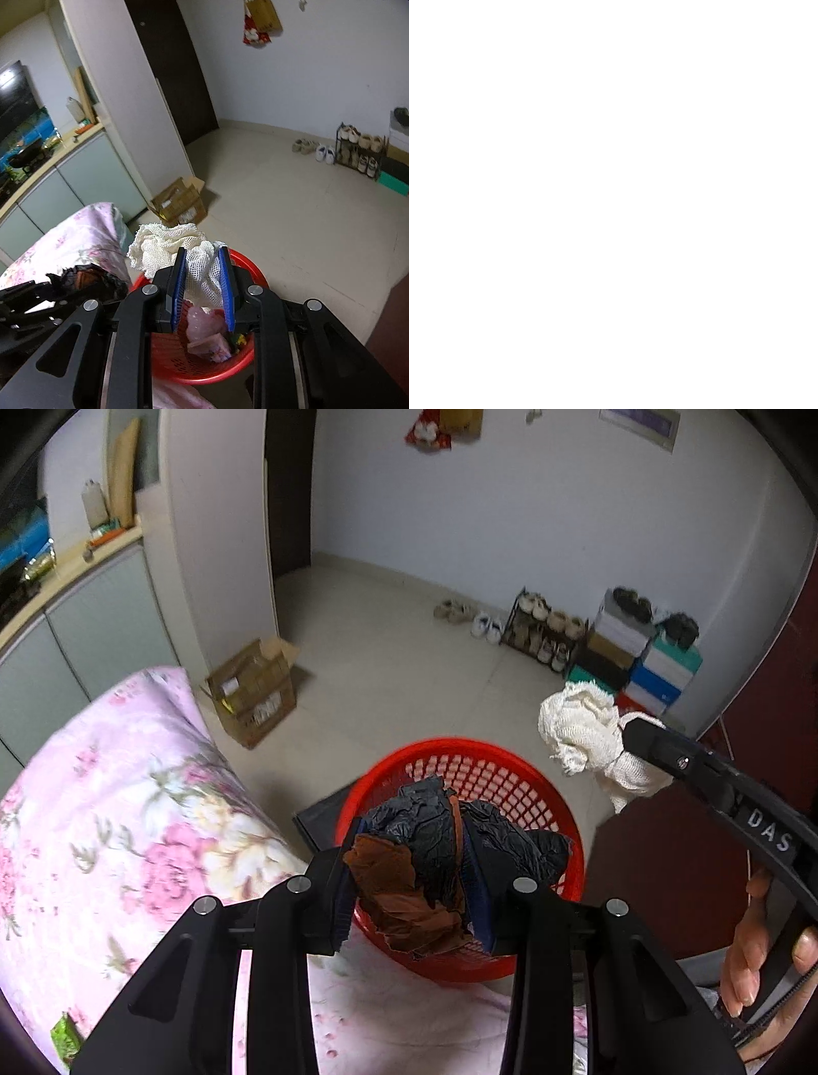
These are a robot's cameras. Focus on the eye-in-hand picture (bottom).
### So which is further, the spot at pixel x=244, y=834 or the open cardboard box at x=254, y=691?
The open cardboard box at x=254, y=691.

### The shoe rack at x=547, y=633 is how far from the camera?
142.0 cm.

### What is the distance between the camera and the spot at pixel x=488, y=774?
30.3 cm.

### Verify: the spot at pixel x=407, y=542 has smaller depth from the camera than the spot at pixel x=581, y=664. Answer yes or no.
No.

